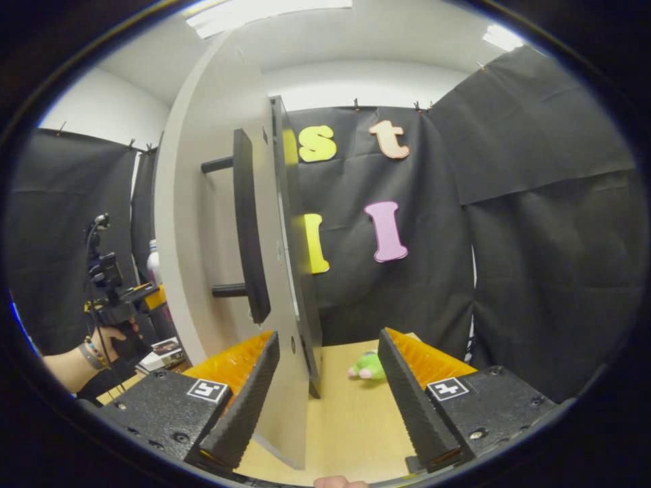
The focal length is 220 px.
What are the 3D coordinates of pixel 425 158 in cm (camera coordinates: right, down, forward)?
(48.7, -47.8, 90.7)

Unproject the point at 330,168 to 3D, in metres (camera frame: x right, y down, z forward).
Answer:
(0.024, -0.398, 0.953)

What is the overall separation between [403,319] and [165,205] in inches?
41.14

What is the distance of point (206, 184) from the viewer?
5.01 inches

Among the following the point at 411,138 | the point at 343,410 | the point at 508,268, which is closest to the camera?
the point at 343,410

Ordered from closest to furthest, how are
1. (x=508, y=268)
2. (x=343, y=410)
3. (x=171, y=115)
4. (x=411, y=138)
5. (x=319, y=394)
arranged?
(x=171, y=115), (x=343, y=410), (x=319, y=394), (x=508, y=268), (x=411, y=138)

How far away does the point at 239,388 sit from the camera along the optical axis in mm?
71

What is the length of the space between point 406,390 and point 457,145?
3.583ft

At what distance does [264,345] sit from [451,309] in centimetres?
107.1

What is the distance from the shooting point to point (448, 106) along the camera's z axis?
732 mm

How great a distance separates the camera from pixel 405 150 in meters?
0.914

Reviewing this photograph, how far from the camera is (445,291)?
0.903 m

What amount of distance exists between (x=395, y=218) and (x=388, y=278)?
30.3 cm

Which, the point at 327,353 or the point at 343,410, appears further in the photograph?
the point at 327,353

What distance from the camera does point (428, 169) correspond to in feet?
2.961

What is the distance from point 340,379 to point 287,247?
507 millimetres

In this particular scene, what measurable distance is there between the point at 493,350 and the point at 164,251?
1.266m

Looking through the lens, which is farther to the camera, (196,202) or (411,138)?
(411,138)

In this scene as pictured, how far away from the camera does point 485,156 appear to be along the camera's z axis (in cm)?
64.3

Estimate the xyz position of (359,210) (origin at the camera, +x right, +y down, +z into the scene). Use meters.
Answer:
(0.151, -0.168, 0.937)

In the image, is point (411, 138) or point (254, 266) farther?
point (411, 138)

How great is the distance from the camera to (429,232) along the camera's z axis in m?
0.902

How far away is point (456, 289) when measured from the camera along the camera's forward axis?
0.896m
